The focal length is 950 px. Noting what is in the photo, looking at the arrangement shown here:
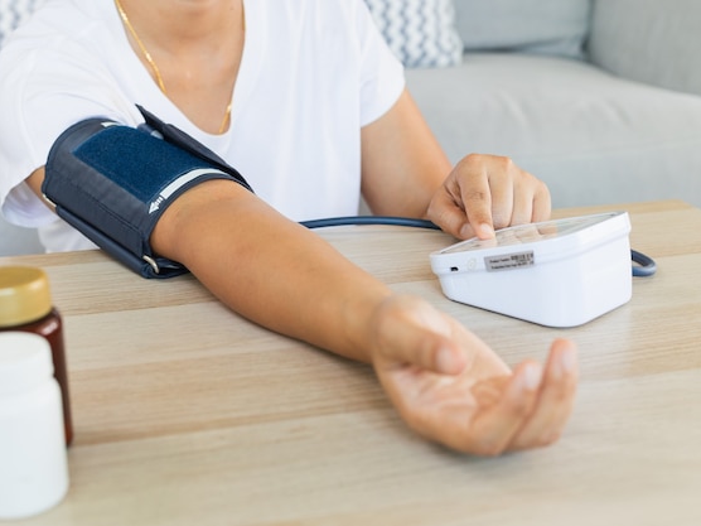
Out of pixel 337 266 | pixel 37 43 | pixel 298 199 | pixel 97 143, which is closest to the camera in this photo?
pixel 337 266

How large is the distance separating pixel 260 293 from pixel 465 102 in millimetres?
1090

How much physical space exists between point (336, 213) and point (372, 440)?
2.16 feet

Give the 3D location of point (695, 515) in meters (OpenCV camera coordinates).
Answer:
(0.18, 0.13, 0.49)

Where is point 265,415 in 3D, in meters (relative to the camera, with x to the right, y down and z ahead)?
(-0.05, 0.09, 0.59)

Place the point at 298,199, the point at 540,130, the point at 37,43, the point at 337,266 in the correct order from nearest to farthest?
the point at 337,266
the point at 37,43
the point at 298,199
the point at 540,130

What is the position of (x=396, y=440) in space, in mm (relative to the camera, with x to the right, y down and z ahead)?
(27, 104, 559)

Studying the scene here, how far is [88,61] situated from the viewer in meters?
0.96

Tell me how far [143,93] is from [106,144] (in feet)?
0.75

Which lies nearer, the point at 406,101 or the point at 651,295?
the point at 651,295

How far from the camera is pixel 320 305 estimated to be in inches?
25.7

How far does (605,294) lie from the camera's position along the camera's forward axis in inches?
28.8

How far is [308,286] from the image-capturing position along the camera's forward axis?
67cm

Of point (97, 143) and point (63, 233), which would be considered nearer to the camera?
point (97, 143)

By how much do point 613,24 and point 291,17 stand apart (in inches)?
43.6

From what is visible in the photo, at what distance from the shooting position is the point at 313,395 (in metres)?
0.61

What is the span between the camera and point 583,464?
0.53 metres

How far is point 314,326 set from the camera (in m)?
0.66

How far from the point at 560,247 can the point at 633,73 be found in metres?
1.35

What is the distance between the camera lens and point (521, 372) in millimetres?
497

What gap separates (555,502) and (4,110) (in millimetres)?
633

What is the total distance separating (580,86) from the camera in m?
1.82

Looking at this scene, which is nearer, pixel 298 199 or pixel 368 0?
pixel 298 199
